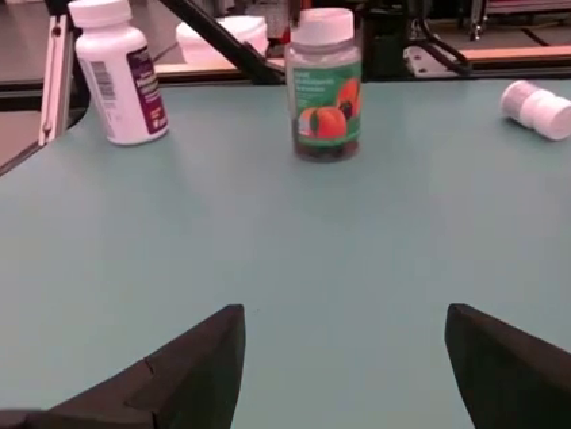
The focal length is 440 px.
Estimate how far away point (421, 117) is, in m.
0.443
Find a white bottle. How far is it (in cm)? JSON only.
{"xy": [112, 52], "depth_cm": 39.2}
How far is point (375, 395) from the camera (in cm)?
20.2
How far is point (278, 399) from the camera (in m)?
0.204
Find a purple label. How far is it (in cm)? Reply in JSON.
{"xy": [145, 80], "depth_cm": 41.9}
